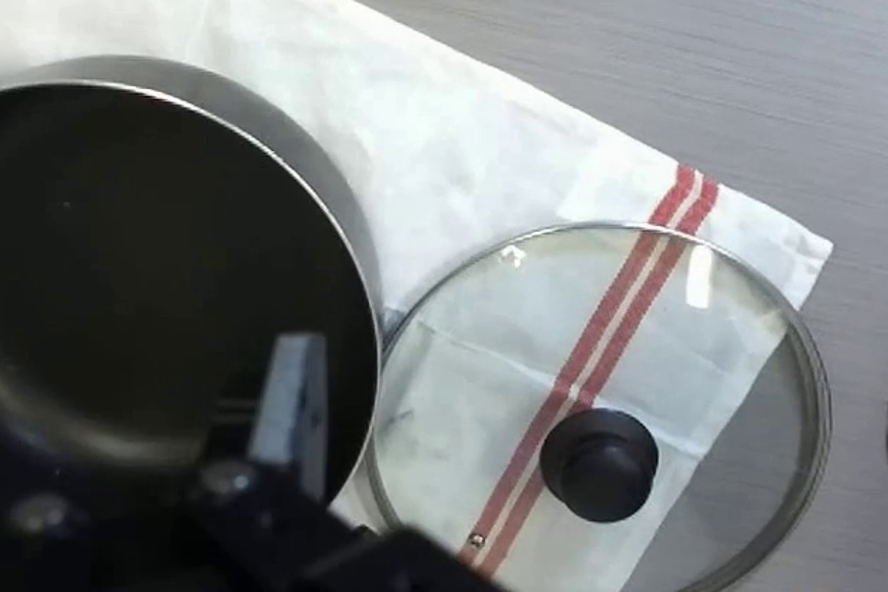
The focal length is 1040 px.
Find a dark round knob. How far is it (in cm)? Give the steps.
Position in the image: (598, 454)
Edge pixels: (560, 421), (642, 503)
Span in pixels = √((642 − 560)² + (503 − 421)²) = 116 px
Real span ≈ 5.7 cm
Depth = focal length × real span ÷ span in pixels = 1040 × 5.7 ÷ 116 = 51.1 cm
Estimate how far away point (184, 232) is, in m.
0.543
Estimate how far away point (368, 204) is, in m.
0.530
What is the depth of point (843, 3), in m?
0.487
